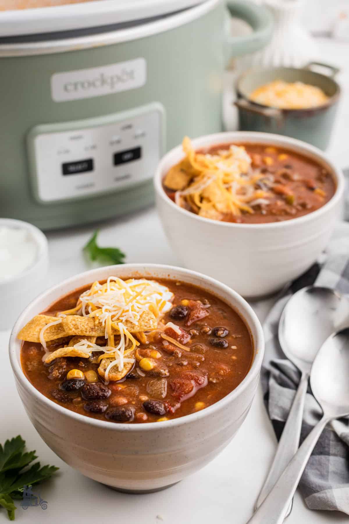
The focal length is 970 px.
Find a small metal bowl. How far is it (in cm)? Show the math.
Position in the image: (289, 118)
Endpoints: (237, 99), (336, 110)
Size in pixels = sqrt((336 - 237)^2 + (110 - 99)^2) = 100 px
Physical size ≈ 8.9 cm
Depth = focal length * physical size / size in pixels = 970 * 8.9 / 100 = 86.3 cm
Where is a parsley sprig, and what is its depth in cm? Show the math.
Position in the image: (103, 252)
Endpoints: (85, 244), (123, 261)
Size in pixels = sqrt((123 - 85)^2 + (261 - 244)^2) = 42 px
Physical size ≈ 3.2 cm
Depth = focal length * physical size / size in pixels = 970 * 3.2 / 42 = 73.9 cm
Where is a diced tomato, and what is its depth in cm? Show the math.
Position in the image: (187, 384)
Endpoints: (172, 393), (205, 375)
Size in pixels = sqrt((205 - 172)^2 + (393 - 375)^2) = 38 px
Physical size ≈ 2.0 cm
Depth = focal length * physical size / size in pixels = 970 * 2.0 / 38 = 51.1 cm
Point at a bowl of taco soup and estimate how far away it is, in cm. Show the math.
Position in the image: (137, 371)
Endpoints: (15, 377), (260, 364)
Size in pixels = sqrt((260 - 15)^2 + (377 - 364)^2) = 245 px
Physical size ≈ 13.4 cm
Depth = focal length * physical size / size in pixels = 970 * 13.4 / 245 = 53.1 cm
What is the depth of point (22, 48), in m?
0.66
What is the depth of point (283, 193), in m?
0.70
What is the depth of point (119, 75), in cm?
70.8
